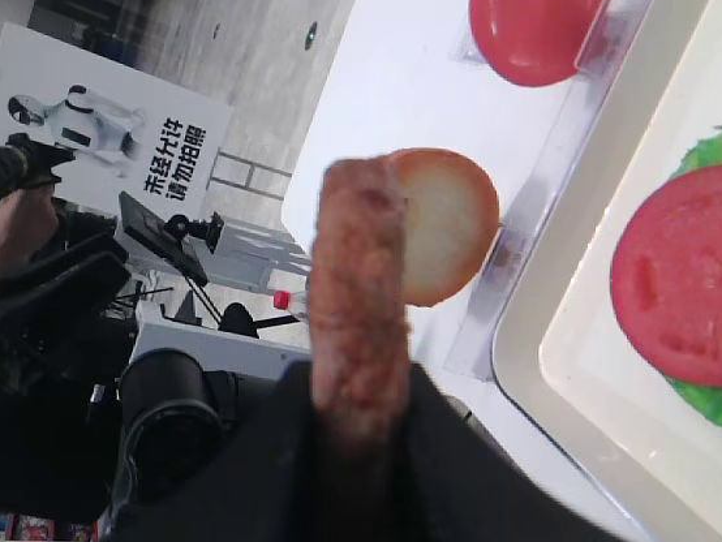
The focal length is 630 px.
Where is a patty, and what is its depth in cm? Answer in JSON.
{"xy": [359, 306], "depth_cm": 9.4}
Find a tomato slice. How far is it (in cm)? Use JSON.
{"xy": [697, 272], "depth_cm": 23.4}
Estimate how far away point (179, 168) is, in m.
2.902
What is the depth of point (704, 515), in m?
0.242
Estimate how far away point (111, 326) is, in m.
0.961
